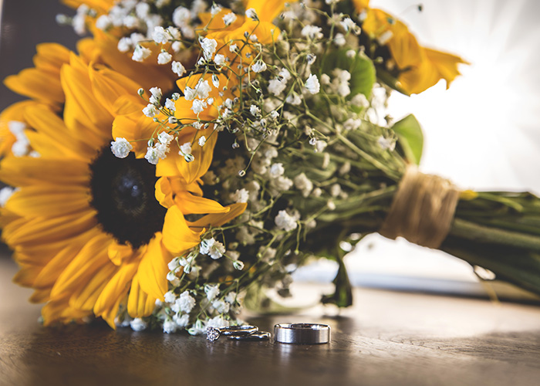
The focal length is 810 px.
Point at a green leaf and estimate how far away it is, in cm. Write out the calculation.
Location: (355, 69)
Endpoints: (329, 55), (372, 85)
Apparent span = √((372 - 329)² + (85 - 55)²) = 52 px
True span ≈ 2.6 cm
Distance from the camera = focal length × true span / apparent span = 810 × 2.6 / 52 = 40.5 cm
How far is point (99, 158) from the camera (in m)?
0.377
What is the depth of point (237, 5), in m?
0.387
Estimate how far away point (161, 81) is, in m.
0.374
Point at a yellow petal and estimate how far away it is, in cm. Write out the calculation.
Location: (82, 101)
Endpoints: (71, 56), (102, 139)
Apparent span = √((102 - 71)² + (139 - 56)²) = 89 px
True span ≈ 4.0 cm
Distance from the camera = focal length × true span / apparent span = 810 × 4.0 / 89 = 36.4 cm
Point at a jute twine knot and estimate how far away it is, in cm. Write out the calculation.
Location: (421, 209)
Endpoints: (404, 237), (440, 177)
Apparent span = √((440 - 404)² + (237 - 177)²) = 70 px
True span ≈ 3.5 cm
Distance from the camera = focal length × true span / apparent span = 810 × 3.5 / 70 = 40.5 cm
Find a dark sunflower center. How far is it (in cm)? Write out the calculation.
Location: (126, 198)
Endpoints: (105, 147), (144, 243)
Apparent span = √((144 - 105)² + (243 - 147)²) = 104 px
True span ≈ 4.6 cm
Distance from the camera = focal length × true span / apparent span = 810 × 4.6 / 104 = 35.8 cm
